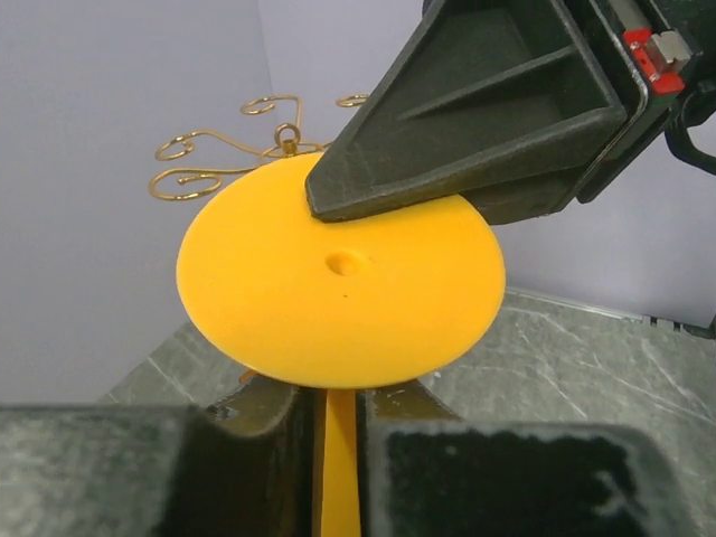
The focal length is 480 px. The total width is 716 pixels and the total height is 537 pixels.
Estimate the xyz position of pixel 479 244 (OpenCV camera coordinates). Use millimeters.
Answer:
(29, -6, 113)

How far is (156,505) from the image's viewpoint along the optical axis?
0.112 ft

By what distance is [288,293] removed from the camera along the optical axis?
0.100 meters

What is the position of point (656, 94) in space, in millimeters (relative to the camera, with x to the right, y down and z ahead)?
(69, -40, 110)

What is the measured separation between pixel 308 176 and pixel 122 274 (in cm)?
58.8

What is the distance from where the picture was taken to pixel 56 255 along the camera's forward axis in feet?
1.800

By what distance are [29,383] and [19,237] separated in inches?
6.62

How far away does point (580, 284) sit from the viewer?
735mm

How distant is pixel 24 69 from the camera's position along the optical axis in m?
0.482

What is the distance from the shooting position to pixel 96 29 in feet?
1.758

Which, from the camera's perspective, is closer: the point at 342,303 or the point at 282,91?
the point at 342,303

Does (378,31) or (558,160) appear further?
(378,31)

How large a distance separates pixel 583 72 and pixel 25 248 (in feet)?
1.881

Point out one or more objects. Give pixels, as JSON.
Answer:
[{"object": "orange wine glass", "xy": [342, 293]}]

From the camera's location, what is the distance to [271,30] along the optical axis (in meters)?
0.747

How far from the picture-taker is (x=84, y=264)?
581 mm

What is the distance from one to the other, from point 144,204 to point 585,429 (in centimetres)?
68.1
